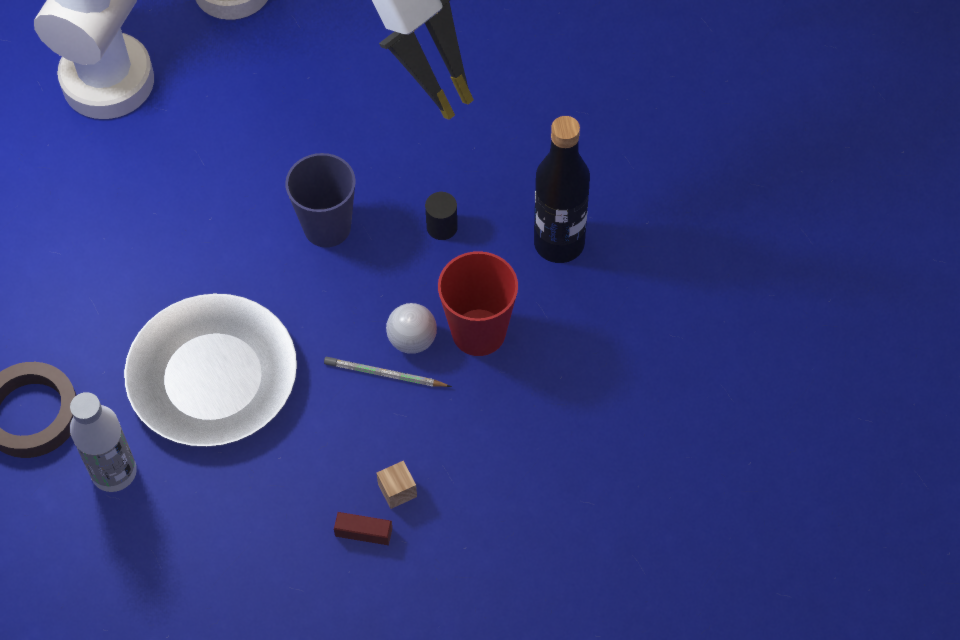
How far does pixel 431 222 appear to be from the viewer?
2.14 meters

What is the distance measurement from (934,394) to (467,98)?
0.61 metres

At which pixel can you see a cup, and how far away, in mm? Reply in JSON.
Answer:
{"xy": [478, 297], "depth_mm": 2095}

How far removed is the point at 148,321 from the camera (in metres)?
2.09

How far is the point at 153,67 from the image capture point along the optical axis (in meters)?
2.29

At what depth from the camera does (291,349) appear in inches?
81.46

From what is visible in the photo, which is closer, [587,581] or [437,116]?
[587,581]

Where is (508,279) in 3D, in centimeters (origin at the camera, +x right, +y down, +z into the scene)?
(3.1, -4.5, 203.6)

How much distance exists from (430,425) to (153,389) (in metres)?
0.31

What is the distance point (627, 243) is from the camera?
2159 millimetres

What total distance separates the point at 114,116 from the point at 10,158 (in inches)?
5.27

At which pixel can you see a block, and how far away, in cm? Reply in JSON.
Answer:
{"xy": [397, 484], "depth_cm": 197.8}

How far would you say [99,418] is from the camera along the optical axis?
189.6 centimetres

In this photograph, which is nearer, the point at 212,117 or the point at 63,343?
the point at 63,343

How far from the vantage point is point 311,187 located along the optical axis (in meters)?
2.15

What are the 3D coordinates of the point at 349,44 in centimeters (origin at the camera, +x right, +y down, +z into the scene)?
(-16.3, -34.4, 230.4)

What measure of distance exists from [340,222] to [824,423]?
59.0 cm

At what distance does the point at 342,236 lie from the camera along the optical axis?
215.0 cm

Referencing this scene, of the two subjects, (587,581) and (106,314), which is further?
(106,314)
